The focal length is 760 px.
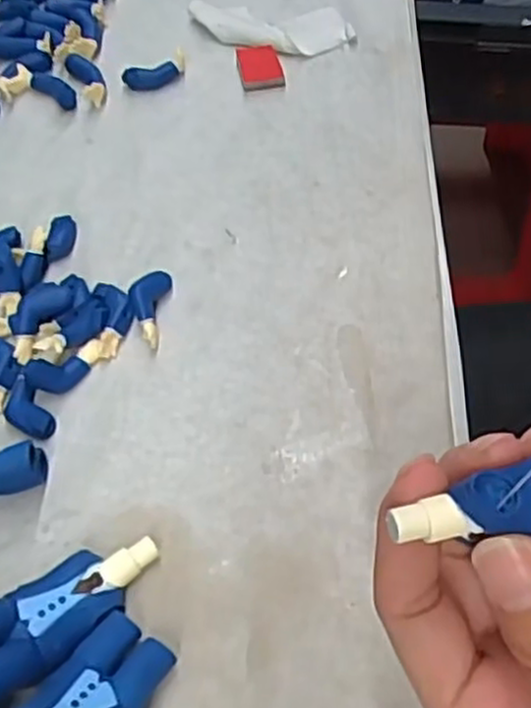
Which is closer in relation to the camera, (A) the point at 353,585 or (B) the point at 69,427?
(A) the point at 353,585

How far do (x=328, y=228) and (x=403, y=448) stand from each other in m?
0.091

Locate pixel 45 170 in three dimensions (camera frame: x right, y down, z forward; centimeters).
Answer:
(-8.7, -7.3, 30.6)

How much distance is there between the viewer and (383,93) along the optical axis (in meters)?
0.323

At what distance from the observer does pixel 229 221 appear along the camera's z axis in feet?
0.959

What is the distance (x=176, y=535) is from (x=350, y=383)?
7.3 cm

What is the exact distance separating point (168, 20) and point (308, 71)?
0.245 ft

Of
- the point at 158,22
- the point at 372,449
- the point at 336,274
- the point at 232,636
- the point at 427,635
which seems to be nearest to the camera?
the point at 427,635

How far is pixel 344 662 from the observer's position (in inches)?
8.61

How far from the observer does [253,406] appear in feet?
0.840

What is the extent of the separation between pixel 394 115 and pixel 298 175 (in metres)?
0.054

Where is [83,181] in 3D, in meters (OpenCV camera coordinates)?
(-0.072, -0.069, 0.304)

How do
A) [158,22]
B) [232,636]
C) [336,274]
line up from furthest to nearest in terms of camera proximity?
[158,22]
[336,274]
[232,636]

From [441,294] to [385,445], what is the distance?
0.062 m

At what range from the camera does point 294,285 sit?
0.277 m

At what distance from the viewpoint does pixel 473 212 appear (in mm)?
1175

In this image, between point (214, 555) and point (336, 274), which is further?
point (336, 274)

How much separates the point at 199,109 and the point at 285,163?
50mm

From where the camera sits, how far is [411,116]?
31.4 cm

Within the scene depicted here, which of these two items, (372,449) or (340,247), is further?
(340,247)

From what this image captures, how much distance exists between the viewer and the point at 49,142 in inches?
12.42

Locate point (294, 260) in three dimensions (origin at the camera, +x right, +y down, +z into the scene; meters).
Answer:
(0.011, -0.035, 0.282)

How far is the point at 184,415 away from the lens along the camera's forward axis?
25.7 centimetres
